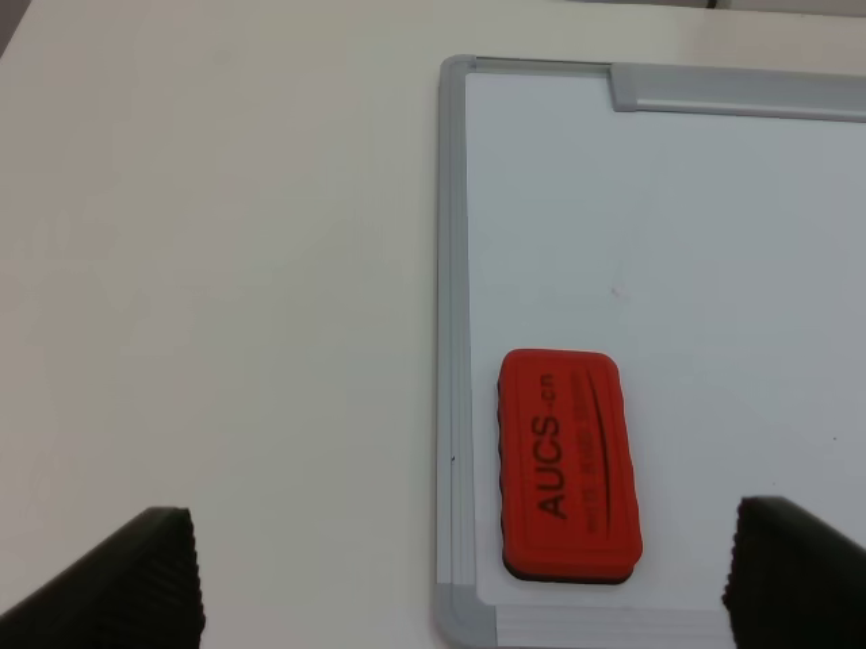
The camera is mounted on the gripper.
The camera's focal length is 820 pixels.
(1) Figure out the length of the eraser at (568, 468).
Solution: 11.2cm.
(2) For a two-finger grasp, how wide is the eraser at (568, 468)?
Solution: 5.9cm.
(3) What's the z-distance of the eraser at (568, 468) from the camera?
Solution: 37.0cm.
